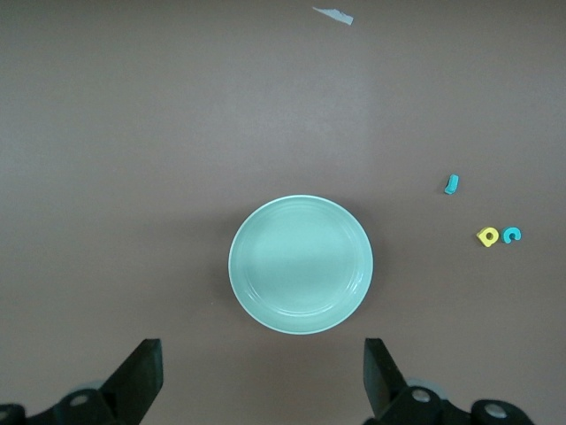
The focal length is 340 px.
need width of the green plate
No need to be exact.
19 cm
